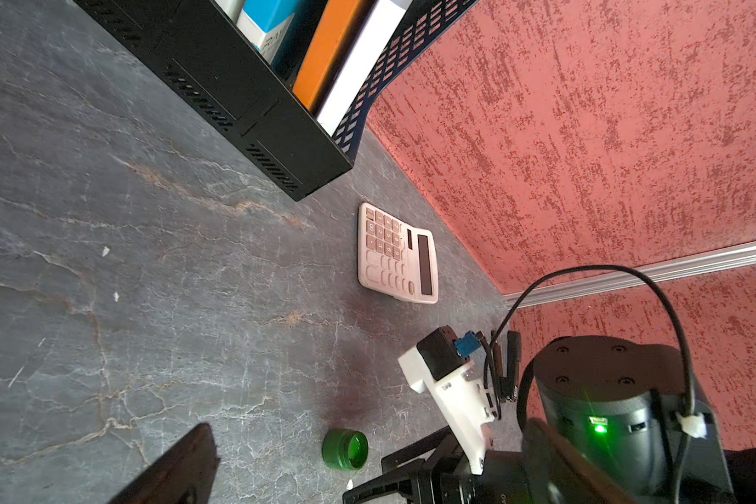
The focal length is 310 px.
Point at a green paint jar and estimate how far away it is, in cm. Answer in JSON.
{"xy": [345, 443], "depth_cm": 28.8}
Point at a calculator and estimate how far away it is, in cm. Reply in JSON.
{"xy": [394, 246], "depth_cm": 45.5}
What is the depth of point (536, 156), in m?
0.569
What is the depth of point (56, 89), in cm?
20.6
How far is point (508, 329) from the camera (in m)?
0.936
